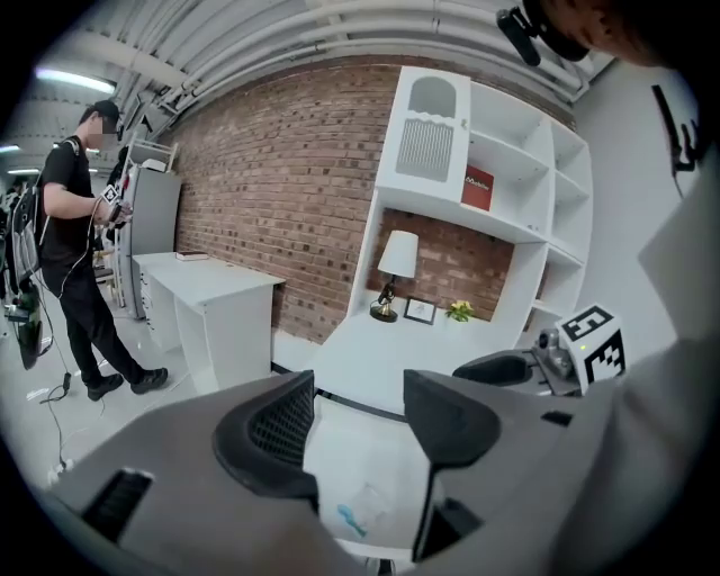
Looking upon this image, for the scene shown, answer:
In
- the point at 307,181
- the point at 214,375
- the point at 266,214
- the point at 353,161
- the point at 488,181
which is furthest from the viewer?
the point at 266,214

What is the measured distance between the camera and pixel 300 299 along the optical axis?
1076mm

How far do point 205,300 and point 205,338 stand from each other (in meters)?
0.21

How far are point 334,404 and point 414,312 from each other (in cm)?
56.7

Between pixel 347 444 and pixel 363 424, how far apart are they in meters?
0.07

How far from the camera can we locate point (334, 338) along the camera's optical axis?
51.4 centimetres

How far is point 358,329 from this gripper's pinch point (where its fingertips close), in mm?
508

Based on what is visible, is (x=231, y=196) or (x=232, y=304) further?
(x=231, y=196)

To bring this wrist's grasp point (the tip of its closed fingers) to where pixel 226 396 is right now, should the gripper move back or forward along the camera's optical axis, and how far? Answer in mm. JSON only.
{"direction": "back", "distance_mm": 60}

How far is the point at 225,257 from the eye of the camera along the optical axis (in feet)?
3.87

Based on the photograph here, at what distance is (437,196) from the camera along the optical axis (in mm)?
505

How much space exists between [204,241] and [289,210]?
1.03m

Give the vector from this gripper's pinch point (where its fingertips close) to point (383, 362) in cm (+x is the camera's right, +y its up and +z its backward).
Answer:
(5.6, -15.4, -33.0)

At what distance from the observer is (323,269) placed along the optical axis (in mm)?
1002

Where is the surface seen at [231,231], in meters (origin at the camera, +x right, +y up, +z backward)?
(-1.016, 0.443, -1.125)

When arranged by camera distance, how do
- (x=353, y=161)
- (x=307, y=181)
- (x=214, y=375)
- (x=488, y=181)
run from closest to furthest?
(x=488, y=181)
(x=214, y=375)
(x=353, y=161)
(x=307, y=181)

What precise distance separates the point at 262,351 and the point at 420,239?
47.89 inches

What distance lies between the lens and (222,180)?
42.31 inches

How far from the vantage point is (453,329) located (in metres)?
0.74

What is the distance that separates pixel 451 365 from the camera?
1.581ft

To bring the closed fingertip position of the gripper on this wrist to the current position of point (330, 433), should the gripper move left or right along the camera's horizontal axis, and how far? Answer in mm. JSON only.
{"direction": "left", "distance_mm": 89}

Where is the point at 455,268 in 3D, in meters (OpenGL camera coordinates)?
(0.508, 0.100, -0.835)

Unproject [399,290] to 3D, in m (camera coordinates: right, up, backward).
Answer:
(0.222, -0.021, -0.923)

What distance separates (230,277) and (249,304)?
23.9 centimetres

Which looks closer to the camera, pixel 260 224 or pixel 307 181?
pixel 307 181

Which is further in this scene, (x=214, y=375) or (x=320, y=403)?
(x=214, y=375)

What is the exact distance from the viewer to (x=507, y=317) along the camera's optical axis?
2.076ft
